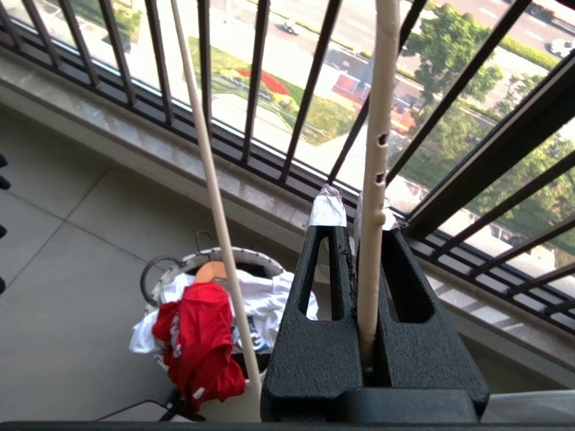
Input: Would taping a card over the right half of the image leave the red garment at (193, 322) mostly uncovered?
Output: Yes
Input: Want the red garment at (193, 322) farther from the image centre? Push it from which side, right or left?
Output: Right
